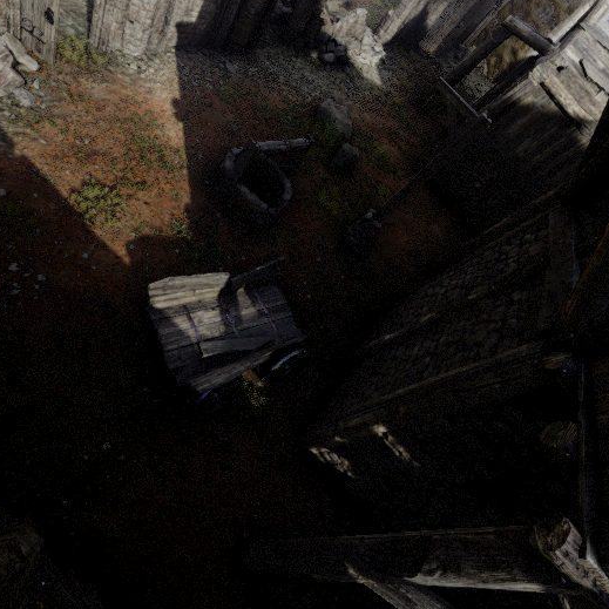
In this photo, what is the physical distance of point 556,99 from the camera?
12865mm

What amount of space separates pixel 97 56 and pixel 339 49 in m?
10.5

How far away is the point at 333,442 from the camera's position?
712 cm

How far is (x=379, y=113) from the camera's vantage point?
53.5 ft

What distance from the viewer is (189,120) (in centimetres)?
1024

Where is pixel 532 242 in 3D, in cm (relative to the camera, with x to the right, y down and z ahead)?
(445, -123, 755)

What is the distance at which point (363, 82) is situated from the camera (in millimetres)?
16776

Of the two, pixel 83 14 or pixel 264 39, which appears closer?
pixel 83 14

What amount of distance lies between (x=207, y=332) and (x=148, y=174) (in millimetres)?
4509

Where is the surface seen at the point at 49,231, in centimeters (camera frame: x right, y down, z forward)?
(-490, -140, 695)

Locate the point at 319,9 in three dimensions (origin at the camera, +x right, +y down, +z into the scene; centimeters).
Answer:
(56, -1159, 1443)

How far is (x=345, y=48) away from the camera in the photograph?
15950 millimetres

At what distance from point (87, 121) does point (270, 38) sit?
9560 millimetres

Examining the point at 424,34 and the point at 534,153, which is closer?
the point at 534,153

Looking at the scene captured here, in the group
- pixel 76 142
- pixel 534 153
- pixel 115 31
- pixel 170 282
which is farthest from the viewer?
pixel 534 153

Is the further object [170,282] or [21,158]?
[21,158]

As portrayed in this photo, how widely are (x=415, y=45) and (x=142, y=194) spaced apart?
23.0 metres

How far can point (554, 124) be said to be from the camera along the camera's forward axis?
13.3 metres

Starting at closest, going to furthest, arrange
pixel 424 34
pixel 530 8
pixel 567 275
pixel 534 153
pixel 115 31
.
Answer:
pixel 567 275 < pixel 115 31 < pixel 534 153 < pixel 424 34 < pixel 530 8

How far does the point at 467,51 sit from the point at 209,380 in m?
34.9

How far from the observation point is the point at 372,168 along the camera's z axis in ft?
46.6

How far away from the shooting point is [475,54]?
55.3 feet

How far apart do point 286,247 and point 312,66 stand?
956 centimetres
